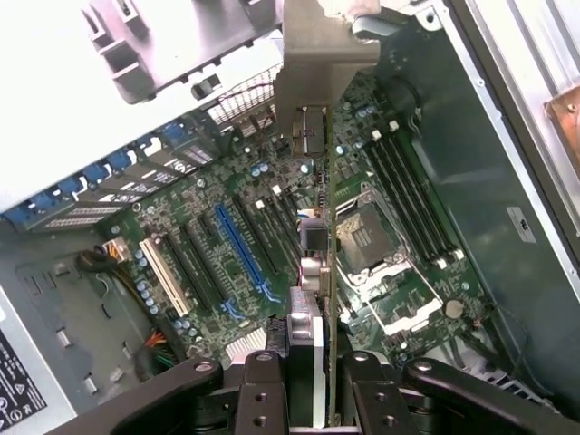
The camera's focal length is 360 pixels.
Which of the spot at pixel (x=507, y=317) and the spot at pixel (x=208, y=367) is at the front, depth-wise?
Answer:
the spot at pixel (x=208, y=367)
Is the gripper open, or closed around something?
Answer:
It looks closed on a circuit board held edge-on between its fingers.
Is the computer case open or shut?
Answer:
The case is open, with the motherboard inside exposed.
What is the depth value of the motherboard at pixel (x=182, y=218) (cm)?
Answer:
37 centimetres
Could you tell me how far apart the spot at pixel (x=226, y=279) and the spot at pixel (x=144, y=218) really are (cm)?
Answer:
10 centimetres
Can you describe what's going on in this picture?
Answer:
A robot gripper with black fingers is held over an open computer case, with a circuit board standing edge-on at the gripper. Below it lies a green motherboard with memory slots, a processor area and several expansion slots, one of them blue. The metal walls of the case surround the board.
Could you tell me how far apart the processor socket at pixel (x=362, y=237) and the motherboard at pixel (x=182, y=218) really are (cm)?
Answer:
19 centimetres
